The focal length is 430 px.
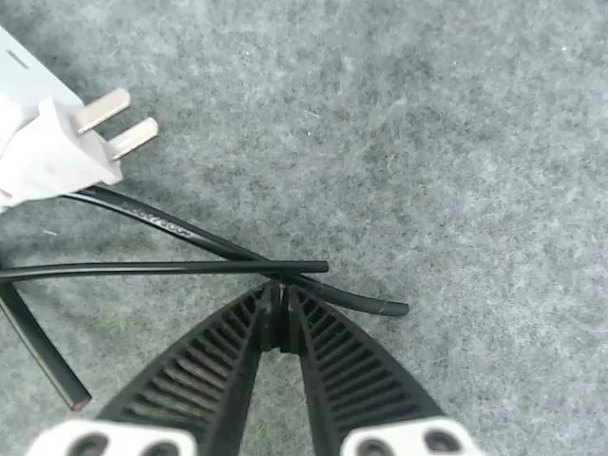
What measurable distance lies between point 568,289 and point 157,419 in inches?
5.44

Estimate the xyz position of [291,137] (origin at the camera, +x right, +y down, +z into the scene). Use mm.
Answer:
(-7, -30, 140)

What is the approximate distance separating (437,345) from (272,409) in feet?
0.189

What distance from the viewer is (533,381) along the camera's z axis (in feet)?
0.480

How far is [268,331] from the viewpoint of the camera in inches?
4.62

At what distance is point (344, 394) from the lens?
8.7 centimetres

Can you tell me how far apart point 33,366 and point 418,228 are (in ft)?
0.412

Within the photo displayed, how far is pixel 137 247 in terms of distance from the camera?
0.132 metres

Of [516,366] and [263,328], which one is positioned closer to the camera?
[263,328]

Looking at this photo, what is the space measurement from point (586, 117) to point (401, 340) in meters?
0.105

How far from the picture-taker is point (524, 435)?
14.4 centimetres

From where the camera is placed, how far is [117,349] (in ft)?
0.422

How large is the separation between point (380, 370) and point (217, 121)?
3.59 inches

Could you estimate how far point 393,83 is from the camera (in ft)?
0.479

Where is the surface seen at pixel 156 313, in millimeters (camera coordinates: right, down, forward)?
(-48, 26, 131)

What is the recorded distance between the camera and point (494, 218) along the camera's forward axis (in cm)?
14.8

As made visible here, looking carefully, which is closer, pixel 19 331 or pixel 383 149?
pixel 19 331

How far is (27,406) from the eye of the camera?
0.408ft

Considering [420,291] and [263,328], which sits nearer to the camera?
[263,328]

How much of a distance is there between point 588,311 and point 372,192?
8.7 centimetres

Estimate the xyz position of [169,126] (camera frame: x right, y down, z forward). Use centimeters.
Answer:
(-4.5, -3.2, 13.5)
